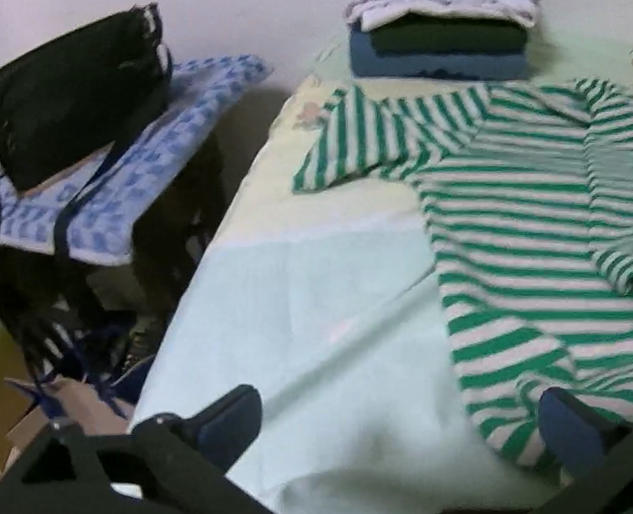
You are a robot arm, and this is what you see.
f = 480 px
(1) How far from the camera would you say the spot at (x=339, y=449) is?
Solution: ~24.1 cm
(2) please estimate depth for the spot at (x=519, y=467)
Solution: ~21.4 cm
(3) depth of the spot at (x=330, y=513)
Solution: ~21.4 cm
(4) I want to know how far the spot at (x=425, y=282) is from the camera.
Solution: ~31.8 cm
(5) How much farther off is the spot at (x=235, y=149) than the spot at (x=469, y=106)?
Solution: ~48.1 cm
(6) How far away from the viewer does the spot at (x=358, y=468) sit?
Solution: ~23.1 cm
